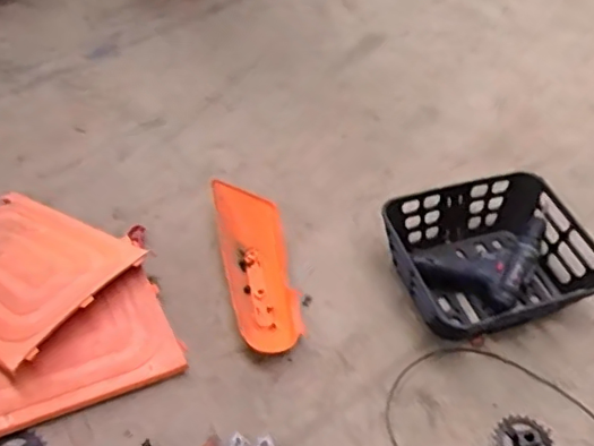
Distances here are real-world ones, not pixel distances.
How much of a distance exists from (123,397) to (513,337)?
24.45 inches

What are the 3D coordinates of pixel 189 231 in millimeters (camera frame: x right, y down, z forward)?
(-195, 15, 1153)

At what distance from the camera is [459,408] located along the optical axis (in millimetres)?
967

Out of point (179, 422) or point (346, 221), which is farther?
point (346, 221)

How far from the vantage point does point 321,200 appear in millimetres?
1240

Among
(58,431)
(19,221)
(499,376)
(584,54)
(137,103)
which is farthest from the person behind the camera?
(584,54)

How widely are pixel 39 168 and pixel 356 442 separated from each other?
0.77 m

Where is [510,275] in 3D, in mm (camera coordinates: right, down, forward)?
(348, 86, 1047)

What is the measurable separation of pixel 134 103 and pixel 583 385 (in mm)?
999

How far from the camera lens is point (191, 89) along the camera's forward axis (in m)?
1.41

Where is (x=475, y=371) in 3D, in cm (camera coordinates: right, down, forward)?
(28.0, 23.3, 100.4)

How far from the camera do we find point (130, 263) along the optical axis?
99.9 centimetres

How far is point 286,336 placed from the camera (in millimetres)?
1004

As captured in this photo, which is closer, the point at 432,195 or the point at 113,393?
the point at 113,393

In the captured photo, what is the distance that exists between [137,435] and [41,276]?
0.963ft

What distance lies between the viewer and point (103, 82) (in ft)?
4.62

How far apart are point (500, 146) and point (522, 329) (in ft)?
1.41

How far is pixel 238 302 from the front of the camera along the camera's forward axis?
3.440 ft

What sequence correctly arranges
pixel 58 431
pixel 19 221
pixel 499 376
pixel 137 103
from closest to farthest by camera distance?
pixel 58 431 → pixel 499 376 → pixel 19 221 → pixel 137 103

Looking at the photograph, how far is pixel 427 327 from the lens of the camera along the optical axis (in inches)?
41.59

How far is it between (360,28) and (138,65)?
1.863ft

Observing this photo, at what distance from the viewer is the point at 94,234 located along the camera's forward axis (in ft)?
3.48

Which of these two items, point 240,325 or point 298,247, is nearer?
point 240,325
